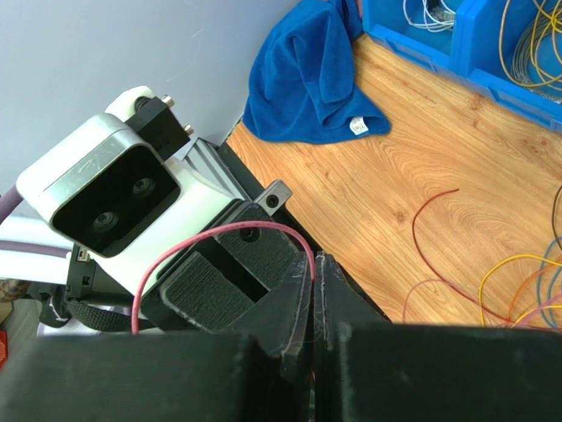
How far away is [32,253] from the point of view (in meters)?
0.305

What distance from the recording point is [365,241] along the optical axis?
1.688ft

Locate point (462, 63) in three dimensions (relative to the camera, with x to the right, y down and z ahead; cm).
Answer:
(19.5, -15.8, 40.8)

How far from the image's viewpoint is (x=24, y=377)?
3.4 cm

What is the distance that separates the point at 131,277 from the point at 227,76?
0.609 meters

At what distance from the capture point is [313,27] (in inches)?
21.78

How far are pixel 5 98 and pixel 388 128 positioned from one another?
0.521 meters

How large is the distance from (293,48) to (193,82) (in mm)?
199

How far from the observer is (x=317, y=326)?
7.9cm

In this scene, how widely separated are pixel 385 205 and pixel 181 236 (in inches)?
15.03

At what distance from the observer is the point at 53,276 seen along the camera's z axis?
305 millimetres

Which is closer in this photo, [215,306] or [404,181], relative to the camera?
[215,306]

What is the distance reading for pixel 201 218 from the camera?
0.170m

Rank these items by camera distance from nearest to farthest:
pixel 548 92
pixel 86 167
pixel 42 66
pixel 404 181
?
1. pixel 86 167
2. pixel 548 92
3. pixel 404 181
4. pixel 42 66

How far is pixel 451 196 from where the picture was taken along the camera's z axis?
0.455m

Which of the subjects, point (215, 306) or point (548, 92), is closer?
point (215, 306)

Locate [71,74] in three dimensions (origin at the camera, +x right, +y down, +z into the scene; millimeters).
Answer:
(-297, -194, 588)
